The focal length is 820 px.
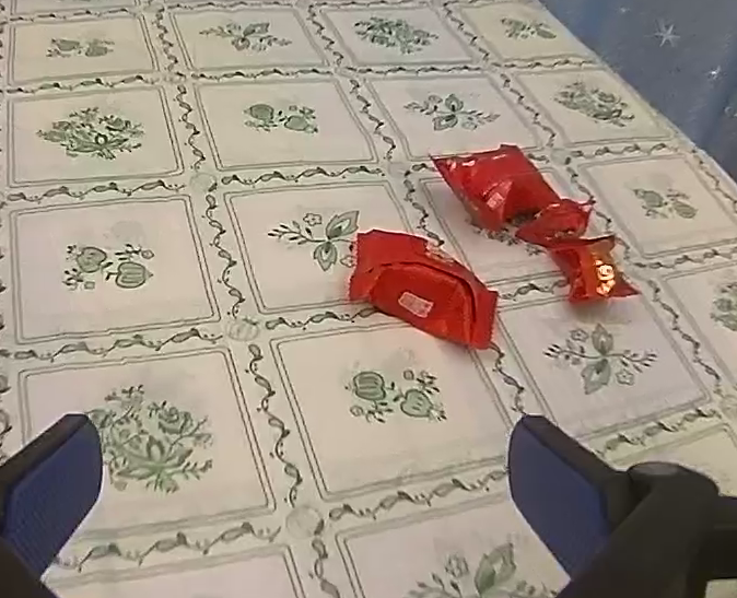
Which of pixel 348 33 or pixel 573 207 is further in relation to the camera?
pixel 348 33

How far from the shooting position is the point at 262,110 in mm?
424

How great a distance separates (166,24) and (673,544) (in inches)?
18.25

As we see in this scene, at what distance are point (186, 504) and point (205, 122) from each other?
0.21 m

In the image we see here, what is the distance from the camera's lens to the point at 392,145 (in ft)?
1.40

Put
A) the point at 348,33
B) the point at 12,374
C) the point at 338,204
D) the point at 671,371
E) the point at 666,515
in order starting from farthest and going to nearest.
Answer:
the point at 348,33 > the point at 338,204 > the point at 671,371 > the point at 12,374 > the point at 666,515

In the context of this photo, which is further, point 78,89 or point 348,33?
point 348,33

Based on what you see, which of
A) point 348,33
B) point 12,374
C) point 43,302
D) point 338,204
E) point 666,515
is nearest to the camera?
point 666,515

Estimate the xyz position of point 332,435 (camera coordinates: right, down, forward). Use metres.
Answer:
(-0.013, 0.051, 0.302)

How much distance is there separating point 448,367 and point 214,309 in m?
0.10

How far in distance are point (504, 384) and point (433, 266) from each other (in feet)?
0.19

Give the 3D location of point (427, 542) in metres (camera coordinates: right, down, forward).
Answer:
(0.021, 0.086, 0.279)

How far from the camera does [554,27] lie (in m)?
0.56

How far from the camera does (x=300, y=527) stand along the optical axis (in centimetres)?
27.4

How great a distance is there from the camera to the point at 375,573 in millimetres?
267

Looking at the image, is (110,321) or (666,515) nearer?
(666,515)

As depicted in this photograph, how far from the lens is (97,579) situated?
0.804 feet

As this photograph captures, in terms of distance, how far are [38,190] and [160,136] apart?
0.07 metres

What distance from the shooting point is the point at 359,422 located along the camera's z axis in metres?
0.31

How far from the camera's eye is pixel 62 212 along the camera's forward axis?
349 millimetres

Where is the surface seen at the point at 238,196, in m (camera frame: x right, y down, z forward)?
(-0.061, -0.048, 0.378)

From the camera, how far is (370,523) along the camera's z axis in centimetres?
28.0

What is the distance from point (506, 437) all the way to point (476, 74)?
261mm
